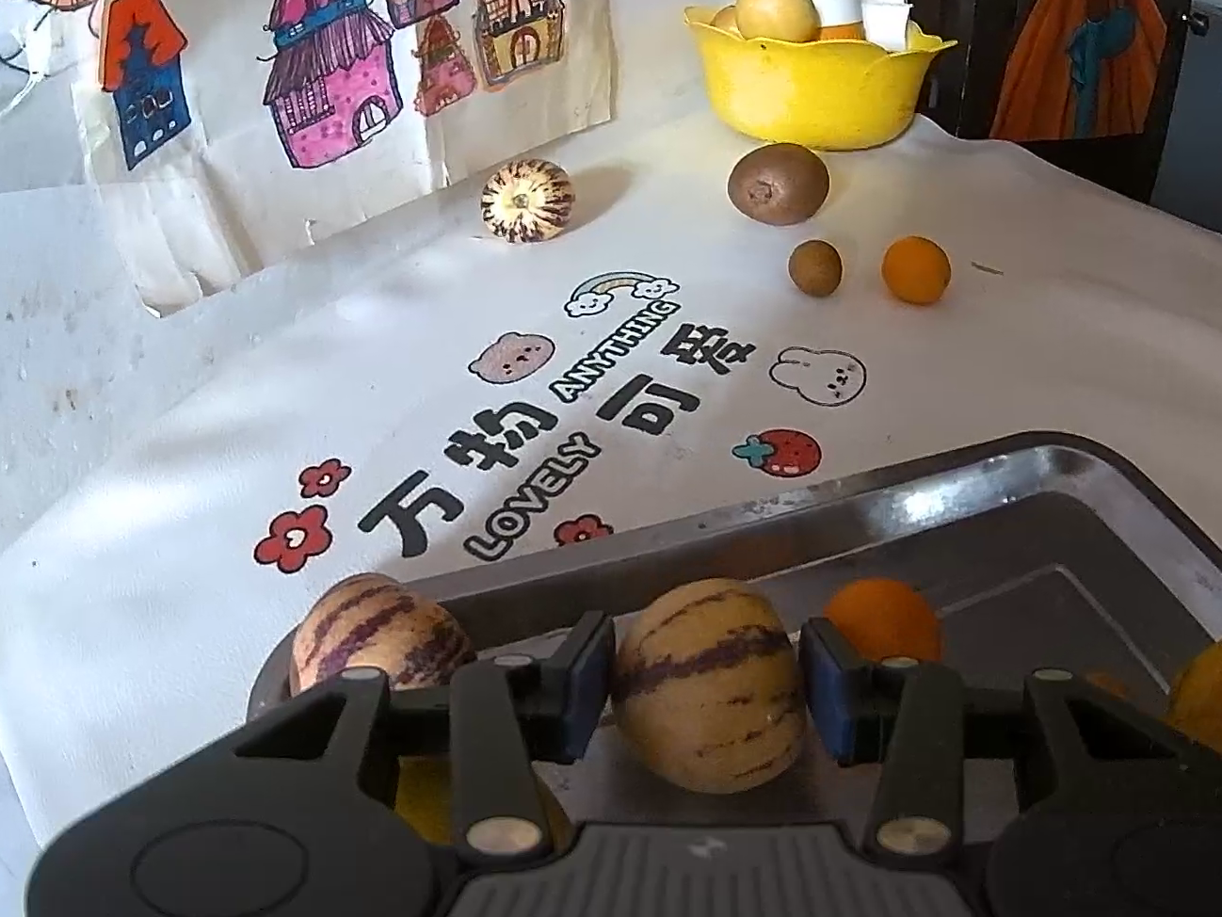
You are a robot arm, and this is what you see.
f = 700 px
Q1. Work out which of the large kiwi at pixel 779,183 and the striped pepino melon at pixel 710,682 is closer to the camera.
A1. The striped pepino melon.

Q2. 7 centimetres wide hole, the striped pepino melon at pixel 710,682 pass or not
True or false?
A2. True.

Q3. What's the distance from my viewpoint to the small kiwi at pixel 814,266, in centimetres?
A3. 33.0 centimetres.

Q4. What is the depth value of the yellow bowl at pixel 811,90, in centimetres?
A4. 44.2 centimetres.

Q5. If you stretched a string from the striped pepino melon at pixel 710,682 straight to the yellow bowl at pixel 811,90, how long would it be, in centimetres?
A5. 44.9 centimetres.

